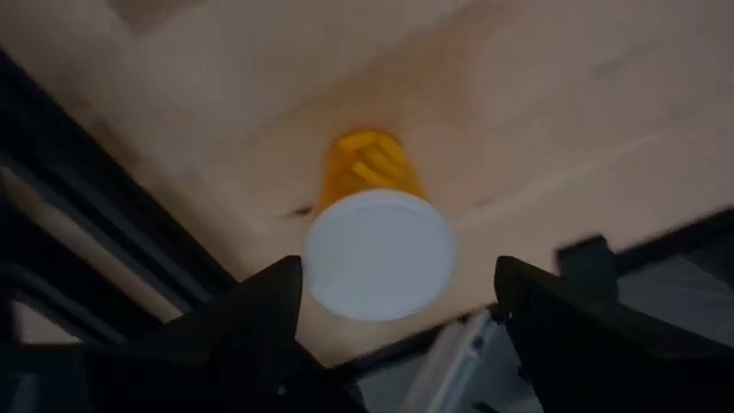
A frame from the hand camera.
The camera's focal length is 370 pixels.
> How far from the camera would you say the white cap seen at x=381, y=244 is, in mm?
Its depth is about 108 mm.
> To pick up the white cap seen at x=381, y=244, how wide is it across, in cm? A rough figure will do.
I'd estimate 4 cm.
